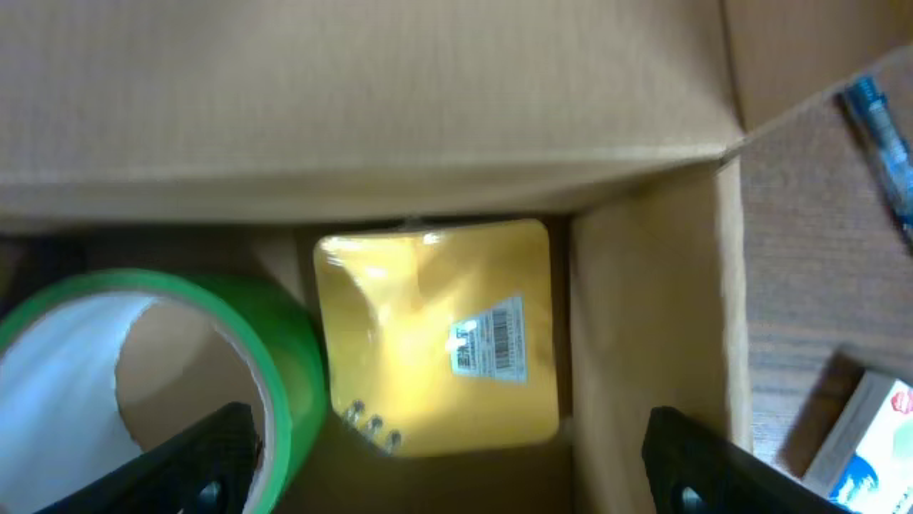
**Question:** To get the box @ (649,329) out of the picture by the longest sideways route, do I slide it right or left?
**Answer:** left

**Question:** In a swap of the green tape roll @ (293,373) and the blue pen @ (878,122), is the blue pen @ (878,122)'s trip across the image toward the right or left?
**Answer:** left

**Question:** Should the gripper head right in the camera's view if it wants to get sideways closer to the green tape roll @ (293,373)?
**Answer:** no

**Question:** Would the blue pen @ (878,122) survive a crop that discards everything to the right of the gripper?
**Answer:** no

